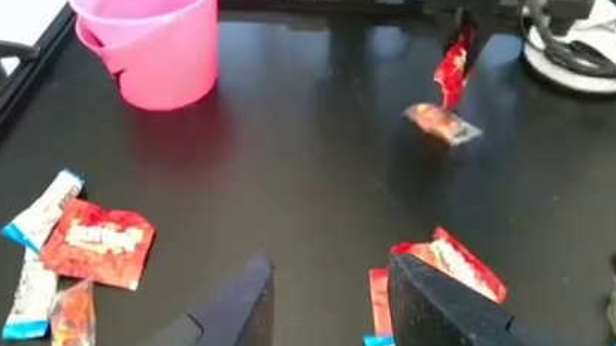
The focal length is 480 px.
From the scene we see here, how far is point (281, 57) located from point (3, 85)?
1.026ft

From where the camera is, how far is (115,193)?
1.426 feet

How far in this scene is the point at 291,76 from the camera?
0.55 meters

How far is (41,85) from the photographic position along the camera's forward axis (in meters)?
0.54

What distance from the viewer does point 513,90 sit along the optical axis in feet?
1.77

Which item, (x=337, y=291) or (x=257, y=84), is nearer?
(x=337, y=291)

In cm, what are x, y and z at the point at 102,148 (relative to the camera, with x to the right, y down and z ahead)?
(-20.7, -2.5, 47.1)

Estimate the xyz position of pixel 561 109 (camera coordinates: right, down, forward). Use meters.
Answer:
(0.261, -0.065, 0.522)

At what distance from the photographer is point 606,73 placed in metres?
0.50

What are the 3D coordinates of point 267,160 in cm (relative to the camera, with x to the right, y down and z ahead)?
(-4.0, -1.2, 46.5)

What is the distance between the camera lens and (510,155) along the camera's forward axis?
47.6 centimetres

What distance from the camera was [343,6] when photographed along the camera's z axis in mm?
636

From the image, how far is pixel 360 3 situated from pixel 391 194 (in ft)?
0.99

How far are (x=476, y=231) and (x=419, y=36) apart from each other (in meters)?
0.29

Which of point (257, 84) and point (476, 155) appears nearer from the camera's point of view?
point (476, 155)

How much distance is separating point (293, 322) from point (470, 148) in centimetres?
24.9

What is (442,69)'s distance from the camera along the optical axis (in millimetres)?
453

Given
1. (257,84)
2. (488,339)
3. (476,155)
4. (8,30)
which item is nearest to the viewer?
(488,339)

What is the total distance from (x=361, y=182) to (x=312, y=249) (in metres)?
0.09

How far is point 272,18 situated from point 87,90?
0.25 m

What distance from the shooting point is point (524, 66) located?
22.42 inches

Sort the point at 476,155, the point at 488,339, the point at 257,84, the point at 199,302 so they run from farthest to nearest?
the point at 257,84 > the point at 476,155 > the point at 199,302 > the point at 488,339

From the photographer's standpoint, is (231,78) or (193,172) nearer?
(193,172)
